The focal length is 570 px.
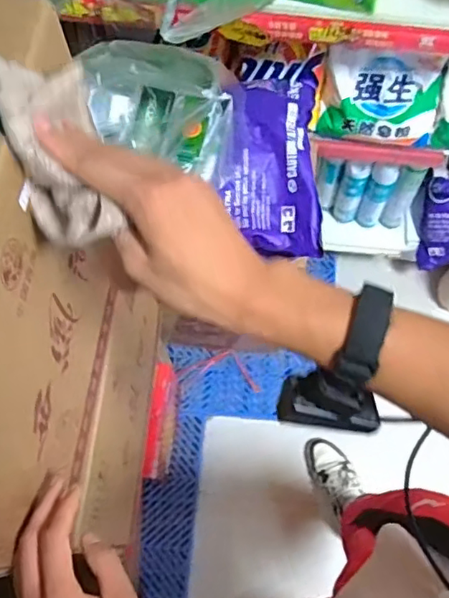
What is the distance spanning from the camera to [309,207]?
0.899 metres

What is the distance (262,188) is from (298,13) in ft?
1.023

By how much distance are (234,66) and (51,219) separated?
2.909 ft

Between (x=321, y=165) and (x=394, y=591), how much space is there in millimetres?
1150

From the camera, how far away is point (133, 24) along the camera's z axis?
96.3 centimetres

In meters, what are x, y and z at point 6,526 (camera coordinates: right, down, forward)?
(-0.155, 0.162, 0.420)

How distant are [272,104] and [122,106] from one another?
0.246 meters

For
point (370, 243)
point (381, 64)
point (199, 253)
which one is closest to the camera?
point (199, 253)

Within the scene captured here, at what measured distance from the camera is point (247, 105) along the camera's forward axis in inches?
36.13

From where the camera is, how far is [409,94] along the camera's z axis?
3.686 feet

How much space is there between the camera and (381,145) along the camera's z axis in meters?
1.253

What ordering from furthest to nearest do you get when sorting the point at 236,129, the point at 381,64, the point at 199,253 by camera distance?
the point at 381,64, the point at 236,129, the point at 199,253

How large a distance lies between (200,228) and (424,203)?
1.341 m

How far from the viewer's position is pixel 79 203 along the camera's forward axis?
0.367m

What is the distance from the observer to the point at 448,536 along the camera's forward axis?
1.835ft

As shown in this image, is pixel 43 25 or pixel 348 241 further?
pixel 348 241

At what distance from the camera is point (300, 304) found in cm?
36.6

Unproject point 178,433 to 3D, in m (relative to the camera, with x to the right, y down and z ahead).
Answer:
(-0.117, 0.350, 1.510)

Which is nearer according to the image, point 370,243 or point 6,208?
point 6,208

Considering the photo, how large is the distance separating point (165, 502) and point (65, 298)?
3.576ft

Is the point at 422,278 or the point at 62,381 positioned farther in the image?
the point at 422,278

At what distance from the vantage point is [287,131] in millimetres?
907

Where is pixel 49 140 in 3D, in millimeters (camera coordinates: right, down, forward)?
(-107, -98, 359)
